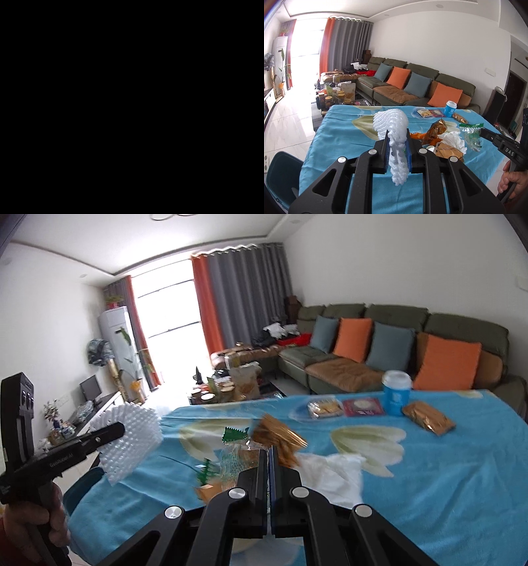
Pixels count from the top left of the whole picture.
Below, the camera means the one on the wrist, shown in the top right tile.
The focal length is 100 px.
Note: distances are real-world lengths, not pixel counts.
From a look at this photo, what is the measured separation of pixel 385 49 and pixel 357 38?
4.241 ft

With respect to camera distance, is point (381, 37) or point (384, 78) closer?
point (384, 78)

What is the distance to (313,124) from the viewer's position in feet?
2.011

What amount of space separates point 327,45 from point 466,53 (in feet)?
12.111

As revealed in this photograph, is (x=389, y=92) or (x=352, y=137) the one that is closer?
(x=352, y=137)

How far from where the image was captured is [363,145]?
0.232 meters

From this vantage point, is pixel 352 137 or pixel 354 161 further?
pixel 352 137

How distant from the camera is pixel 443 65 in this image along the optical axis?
5.384 ft

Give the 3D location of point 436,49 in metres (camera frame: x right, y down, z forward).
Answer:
(0.780, -1.134, 1.662)

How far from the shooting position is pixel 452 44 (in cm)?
140.9

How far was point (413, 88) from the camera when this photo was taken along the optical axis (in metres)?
1.661

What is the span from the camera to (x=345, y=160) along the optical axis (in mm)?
61

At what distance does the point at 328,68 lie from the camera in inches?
104.06

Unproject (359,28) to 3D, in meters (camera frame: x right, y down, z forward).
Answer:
(-1.308, -2.766, 2.644)

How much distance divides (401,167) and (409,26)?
9.173 ft

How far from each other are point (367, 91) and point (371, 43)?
238.4 centimetres

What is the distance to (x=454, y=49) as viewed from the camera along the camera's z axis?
1.407 meters
